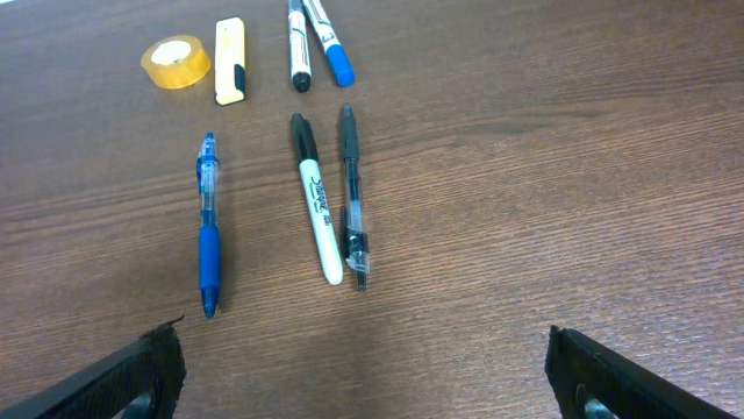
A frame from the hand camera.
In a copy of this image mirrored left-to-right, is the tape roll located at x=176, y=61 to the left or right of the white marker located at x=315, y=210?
Right
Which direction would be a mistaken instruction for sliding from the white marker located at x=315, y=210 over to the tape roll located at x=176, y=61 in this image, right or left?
Right
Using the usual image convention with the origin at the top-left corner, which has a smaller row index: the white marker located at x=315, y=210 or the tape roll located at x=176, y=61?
The tape roll
